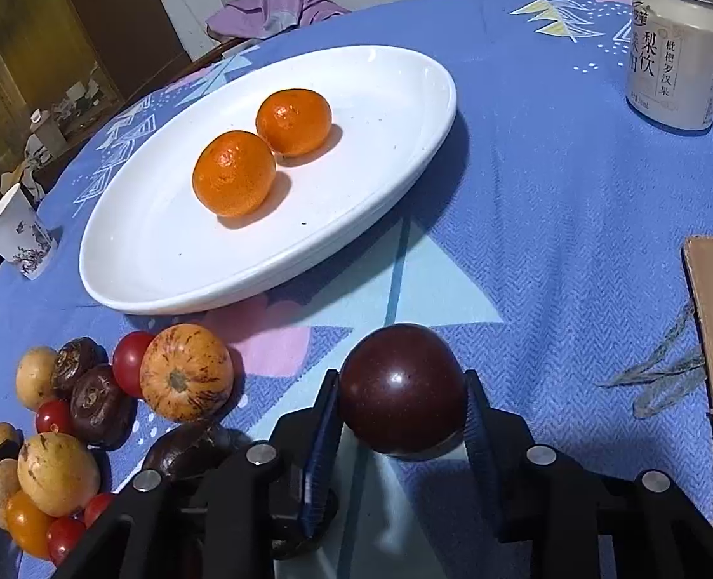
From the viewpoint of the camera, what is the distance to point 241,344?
0.168 meters

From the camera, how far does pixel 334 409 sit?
0.342 ft

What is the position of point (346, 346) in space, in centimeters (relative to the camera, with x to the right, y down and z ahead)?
(-0.4, 2.2, 15.3)

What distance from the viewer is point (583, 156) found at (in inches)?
6.85

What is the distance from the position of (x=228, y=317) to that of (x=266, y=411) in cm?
5.3

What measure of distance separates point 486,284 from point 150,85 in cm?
134.0

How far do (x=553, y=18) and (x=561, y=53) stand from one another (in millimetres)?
93

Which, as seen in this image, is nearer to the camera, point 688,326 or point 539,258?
point 688,326

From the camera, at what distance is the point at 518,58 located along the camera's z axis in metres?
0.256

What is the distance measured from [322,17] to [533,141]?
855 mm

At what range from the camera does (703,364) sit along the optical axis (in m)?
0.095

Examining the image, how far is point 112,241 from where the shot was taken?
8.95 inches

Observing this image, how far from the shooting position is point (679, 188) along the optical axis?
142mm

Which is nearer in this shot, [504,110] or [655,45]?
[655,45]

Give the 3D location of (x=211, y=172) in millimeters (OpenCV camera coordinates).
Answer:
(-76, -59, 186)

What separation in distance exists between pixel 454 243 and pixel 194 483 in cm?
13.7

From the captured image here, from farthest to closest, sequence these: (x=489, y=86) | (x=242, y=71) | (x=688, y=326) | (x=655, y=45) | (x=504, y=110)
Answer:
(x=242, y=71) > (x=489, y=86) > (x=504, y=110) > (x=655, y=45) > (x=688, y=326)

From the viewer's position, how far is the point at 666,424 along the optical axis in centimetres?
9.2

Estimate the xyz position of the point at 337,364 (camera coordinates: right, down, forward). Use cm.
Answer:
(-0.8, 2.9, 14.9)

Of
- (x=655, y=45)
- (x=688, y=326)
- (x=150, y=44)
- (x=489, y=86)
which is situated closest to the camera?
(x=688, y=326)

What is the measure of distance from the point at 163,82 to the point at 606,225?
4.612 ft

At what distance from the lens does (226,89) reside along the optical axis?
0.984 ft

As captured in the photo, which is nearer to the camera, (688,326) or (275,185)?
(688,326)
